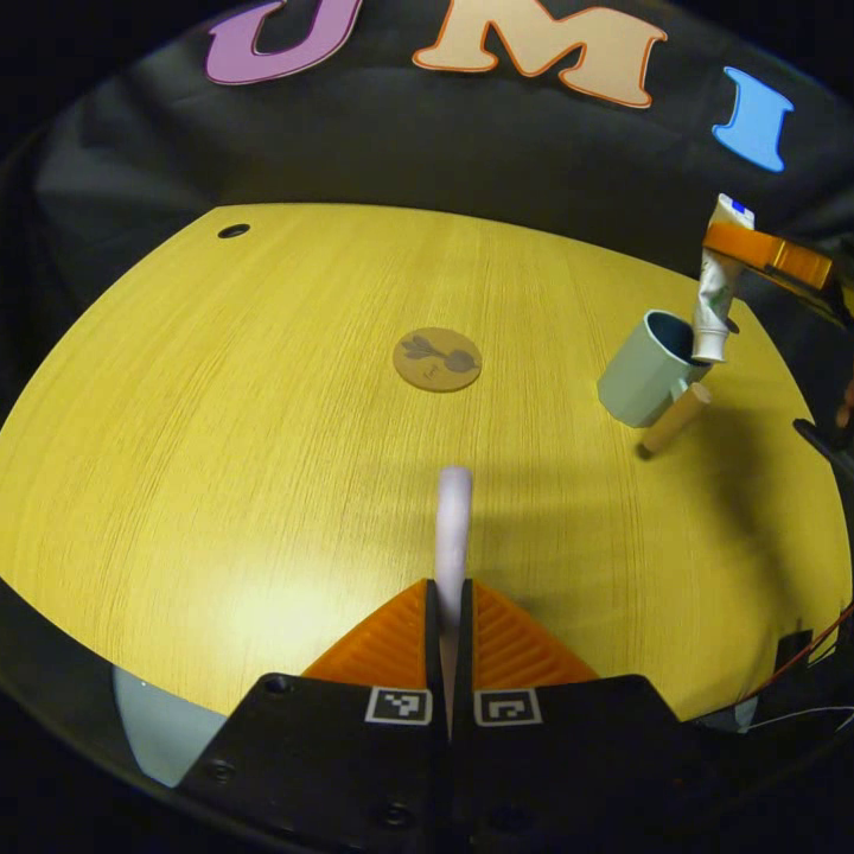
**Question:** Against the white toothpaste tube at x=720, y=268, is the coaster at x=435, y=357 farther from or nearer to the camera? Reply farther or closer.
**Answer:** farther

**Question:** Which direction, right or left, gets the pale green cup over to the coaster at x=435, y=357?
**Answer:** left

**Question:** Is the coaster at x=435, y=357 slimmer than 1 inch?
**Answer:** nope

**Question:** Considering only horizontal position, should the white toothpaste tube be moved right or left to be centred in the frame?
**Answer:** left

